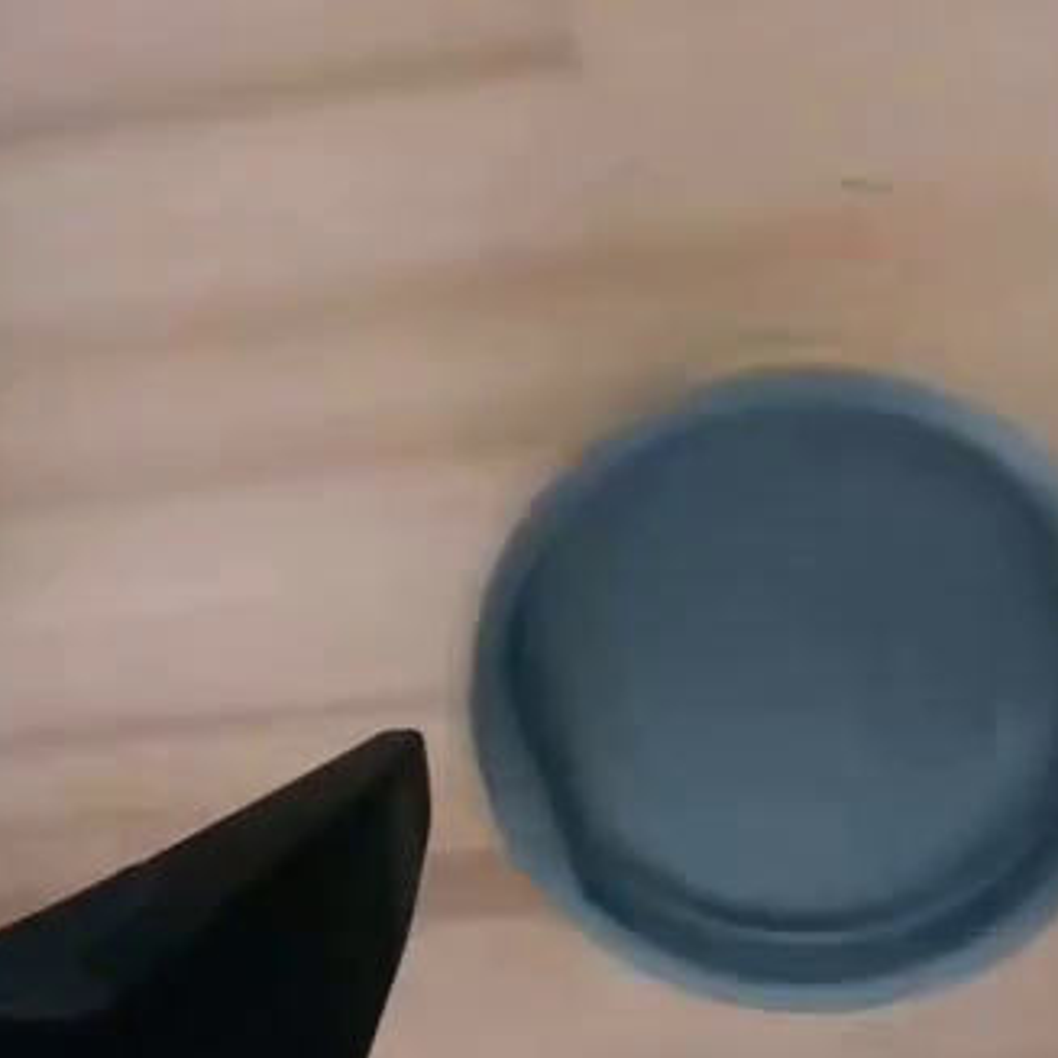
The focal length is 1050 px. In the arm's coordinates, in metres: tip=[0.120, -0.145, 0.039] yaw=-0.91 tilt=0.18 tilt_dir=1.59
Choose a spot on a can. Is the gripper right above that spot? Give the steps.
Can: at (810, 664)
Where the gripper would land: (778, 766)
Gap right in the picture ≈ 0.003 m
Gap up in the picture ≈ 0.012 m
Picture right, in the arm's axes = (cos(yaw), sin(yaw)) = (cos(-0.91), sin(-0.91)) = (0.614, -0.790)
Picture up, in the arm's axes = (-sin(yaw), cos(yaw)) = (0.790, 0.614)
Move = gap right × picture right + gap up × picture up = 0.003 × (0.614, -0.790) + 0.012 × (0.790, 0.614) = (0.011, 0.005) m
New position = tip + move = (0.120, -0.145) + (0.011, 0.005) = (0.131, -0.140) m
Distance to move = √(0.011² + 0.005²) = 0.012 m
Lined up (within 0.02 m)? 0.012 < 0.02, so yes
